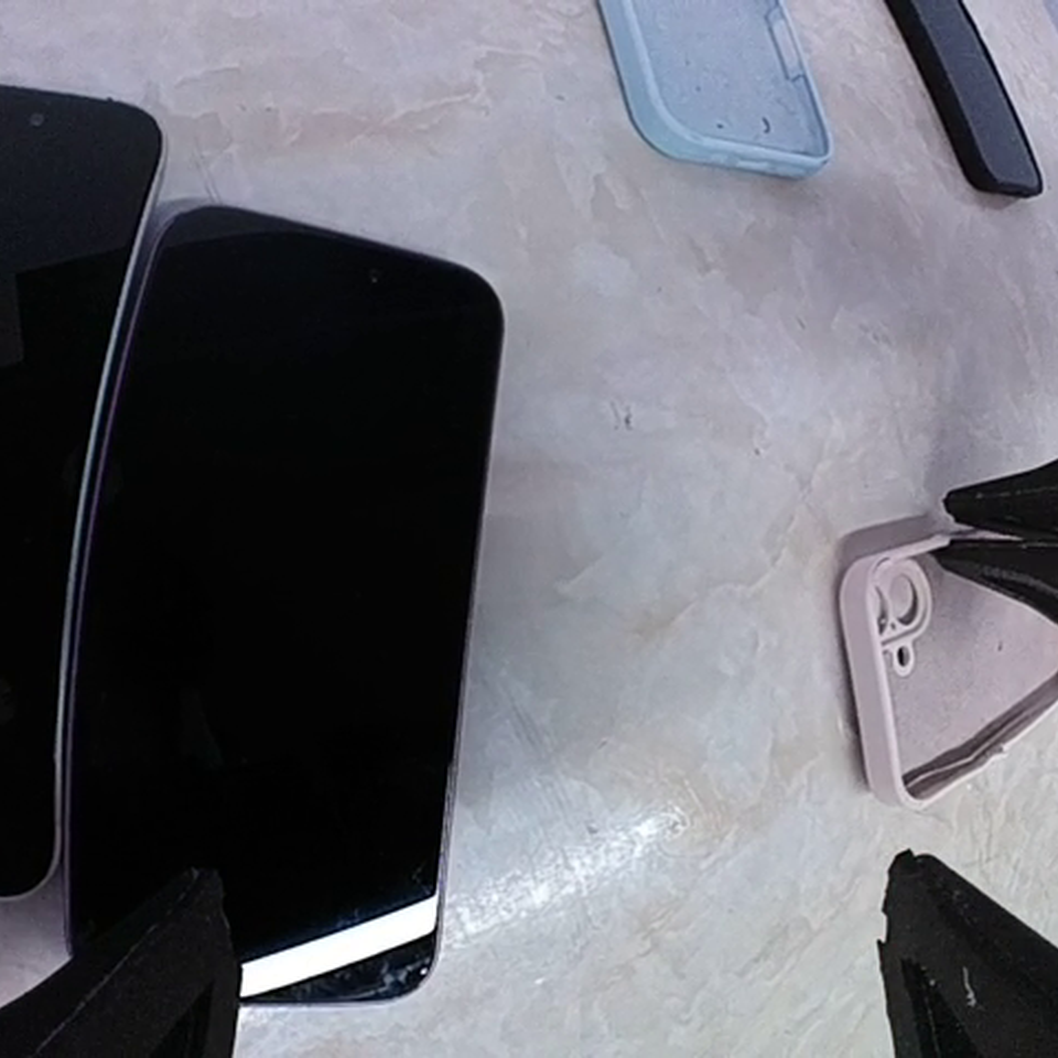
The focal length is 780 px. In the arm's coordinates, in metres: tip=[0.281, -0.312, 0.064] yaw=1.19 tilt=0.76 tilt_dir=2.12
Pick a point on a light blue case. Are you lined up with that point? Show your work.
Light blue case: at (717, 87)
Spot straight below the gripper: (424, 836)
Error right in the picture ≈ 0.090 m
Error up in the picture ≈ 0.197 m
Picture right, in the arm's axes = (cos(yaw), sin(yaw)) = (cos(1.19), sin(1.19)) = (0.372, 0.928)
Picture up, in the arm's axes = (-sin(yaw), cos(yaw)) = (-0.928, 0.372)
Move = error right × picture right + error up × picture up = 0.090 × (0.372, 0.928) + 0.197 × (-0.928, 0.372) = (-0.149, 0.157) m
New position = tip + move = (0.281, -0.312) + (-0.149, 0.157) = (0.132, -0.155) m
Distance to move = √((-0.149)² + 0.157²) = 0.216 m
Lined up (within 0.02 m)? 0.216 ≥ 0.02, so no
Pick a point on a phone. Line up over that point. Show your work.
Phone: at (292, 490)
Spot straight below the gripper: (424, 836)
Error right in the picture ≈ -0.024 m
Error up in the picture ≈ 0.064 m
Picture right, in the arm's axes = (cos(yaw), sin(yaw)) = (cos(1.19), sin(1.19)) = (0.372, 0.928)
Picture up, in the arm's axes = (-sin(yaw), cos(yaw)) = (-0.928, 0.372)
Move = error right × picture right + error up × picture up = -0.024 × (0.372, 0.928) + 0.064 × (-0.928, 0.372) = (-0.068, 0.002) m
New position = tip + move = (0.281, -0.312) + (-0.068, 0.002) = (0.213, -0.310) m
Distance to move = √((-0.068)² + 0.002²) = 0.068 m
Lined up before moving (within 0.02 m)? 0.068 ≥ 0.02, so no
